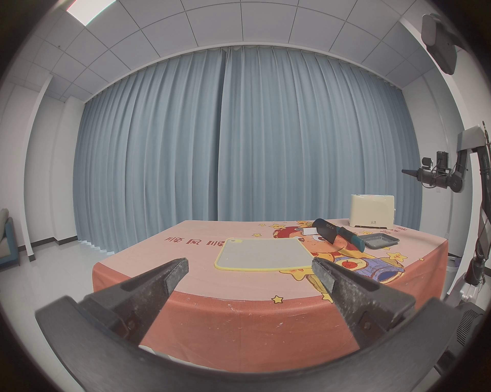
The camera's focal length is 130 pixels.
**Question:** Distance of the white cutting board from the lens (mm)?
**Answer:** Around 354mm

